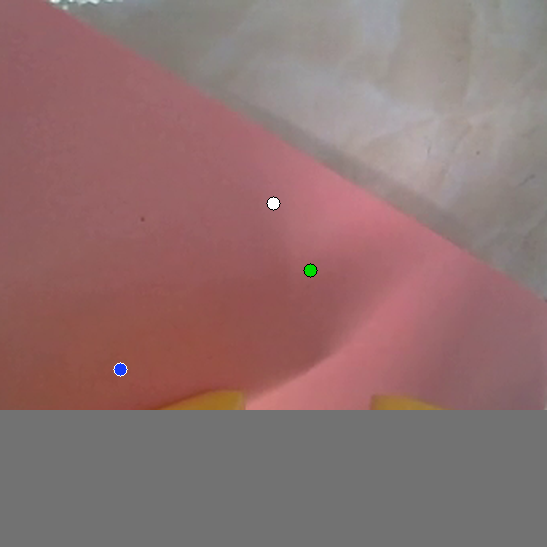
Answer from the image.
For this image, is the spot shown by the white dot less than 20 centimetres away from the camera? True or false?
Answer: true
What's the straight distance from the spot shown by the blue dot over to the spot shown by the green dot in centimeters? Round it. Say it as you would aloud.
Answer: three centimetres
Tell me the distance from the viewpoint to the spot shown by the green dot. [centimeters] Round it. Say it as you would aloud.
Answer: eleven centimetres
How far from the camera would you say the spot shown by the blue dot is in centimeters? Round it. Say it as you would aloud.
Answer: nine centimetres
